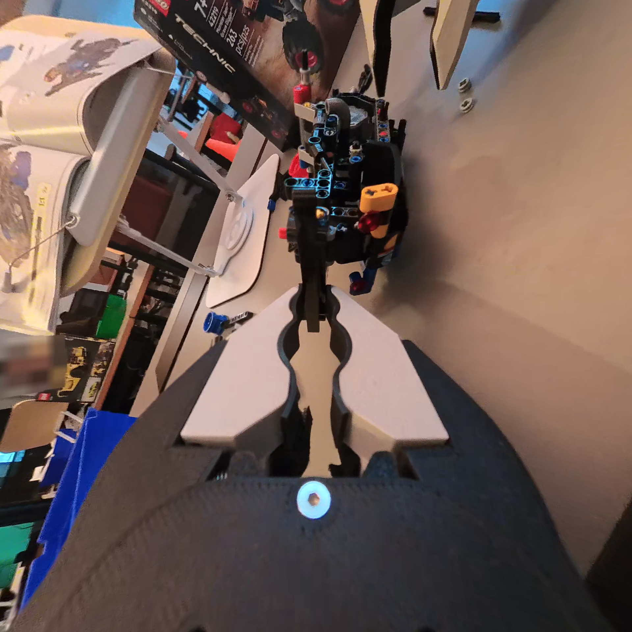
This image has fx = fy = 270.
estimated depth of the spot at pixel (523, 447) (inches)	4.3
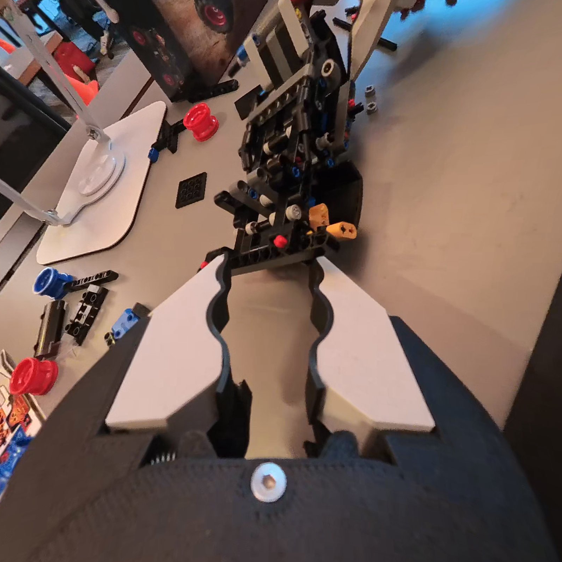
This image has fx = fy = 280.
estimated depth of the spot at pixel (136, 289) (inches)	9.7
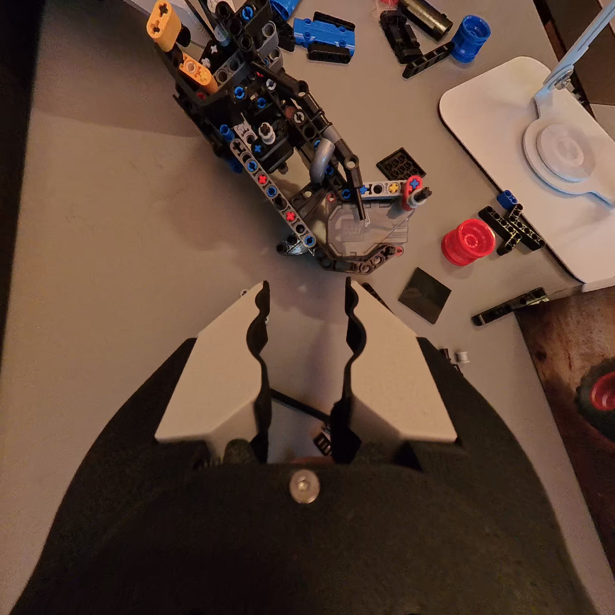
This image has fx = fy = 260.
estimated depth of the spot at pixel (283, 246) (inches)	6.6
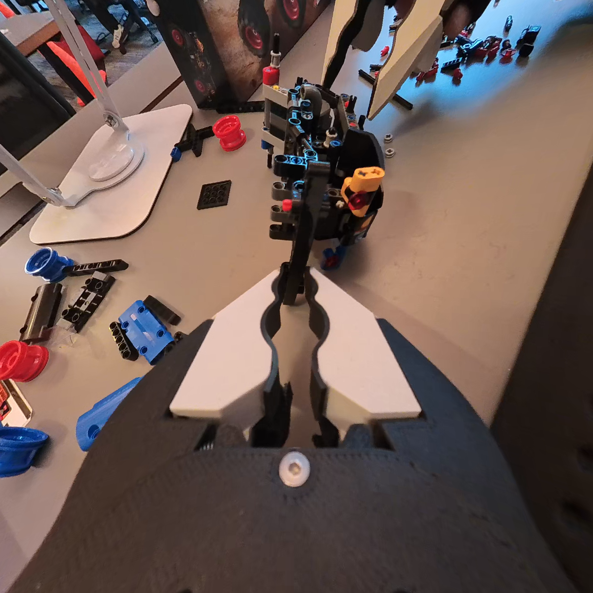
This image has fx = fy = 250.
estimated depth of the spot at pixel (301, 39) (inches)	14.0
